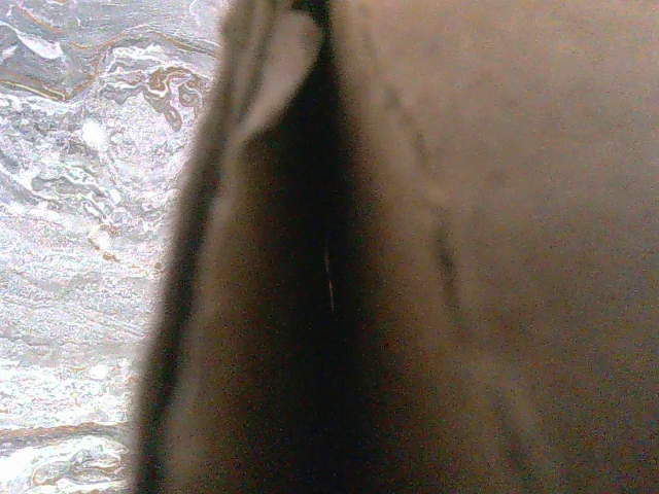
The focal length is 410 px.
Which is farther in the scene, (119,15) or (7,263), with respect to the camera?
(119,15)

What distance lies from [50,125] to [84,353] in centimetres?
16.5

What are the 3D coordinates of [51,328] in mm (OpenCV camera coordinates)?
(-198, 57, 280)

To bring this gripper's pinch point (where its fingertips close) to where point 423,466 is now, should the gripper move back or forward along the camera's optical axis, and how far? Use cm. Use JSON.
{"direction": "back", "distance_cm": 3.6}

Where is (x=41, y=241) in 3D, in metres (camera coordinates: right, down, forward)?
(-0.206, -0.004, 0.280)

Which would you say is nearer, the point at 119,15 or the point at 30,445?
the point at 30,445

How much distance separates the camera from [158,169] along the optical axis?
303 mm

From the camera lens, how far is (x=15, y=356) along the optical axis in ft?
0.896

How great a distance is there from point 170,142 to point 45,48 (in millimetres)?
104

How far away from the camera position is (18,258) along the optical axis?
27.6cm

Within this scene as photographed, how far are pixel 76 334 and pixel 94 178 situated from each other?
113mm

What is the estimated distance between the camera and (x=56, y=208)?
0.930 feet

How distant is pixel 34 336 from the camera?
0.908ft

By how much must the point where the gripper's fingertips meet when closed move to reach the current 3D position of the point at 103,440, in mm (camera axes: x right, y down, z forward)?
(-166, 103, 192)

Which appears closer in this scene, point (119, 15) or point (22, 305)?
point (22, 305)

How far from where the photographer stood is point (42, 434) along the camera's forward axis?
27.5 cm

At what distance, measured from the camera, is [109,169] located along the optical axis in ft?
0.965

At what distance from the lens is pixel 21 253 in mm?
277

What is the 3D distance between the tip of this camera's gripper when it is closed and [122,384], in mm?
259

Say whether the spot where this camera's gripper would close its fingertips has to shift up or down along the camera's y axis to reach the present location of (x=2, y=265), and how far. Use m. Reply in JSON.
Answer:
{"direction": "up", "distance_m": 0.023}

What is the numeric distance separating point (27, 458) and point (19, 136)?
0.728ft

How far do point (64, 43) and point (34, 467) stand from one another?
29.9cm

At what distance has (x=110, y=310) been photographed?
29.1 cm

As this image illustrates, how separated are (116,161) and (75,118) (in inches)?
1.59

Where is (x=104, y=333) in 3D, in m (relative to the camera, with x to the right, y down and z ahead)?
(-0.166, 0.062, 0.289)
